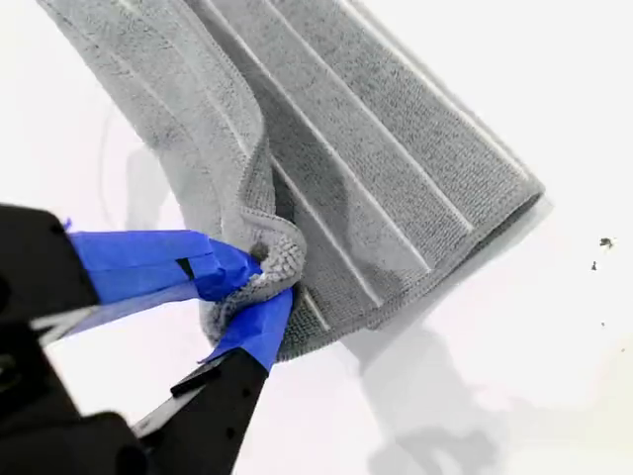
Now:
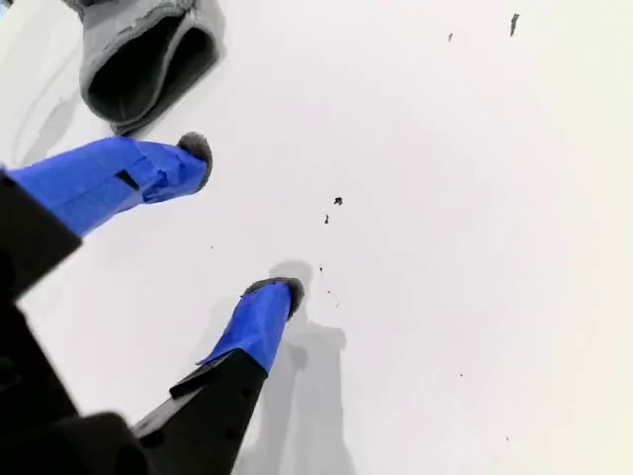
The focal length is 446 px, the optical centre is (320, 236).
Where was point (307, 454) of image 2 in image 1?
out of view
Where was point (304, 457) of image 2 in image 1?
out of view
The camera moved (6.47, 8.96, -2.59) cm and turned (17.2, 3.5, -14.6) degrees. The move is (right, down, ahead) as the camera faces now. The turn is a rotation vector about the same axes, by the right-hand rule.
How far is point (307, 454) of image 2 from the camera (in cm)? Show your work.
In image 1: out of view, so can't triangulate
Depth ≈ 14.3 cm
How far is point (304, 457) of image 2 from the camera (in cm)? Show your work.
In image 1: out of view, so can't triangulate
Depth ≈ 14.3 cm
